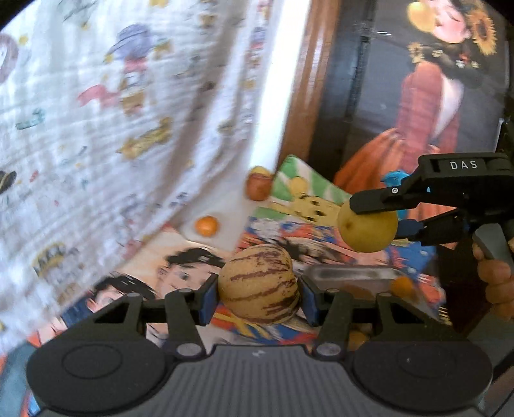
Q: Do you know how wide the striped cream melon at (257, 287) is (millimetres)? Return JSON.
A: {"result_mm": 43}
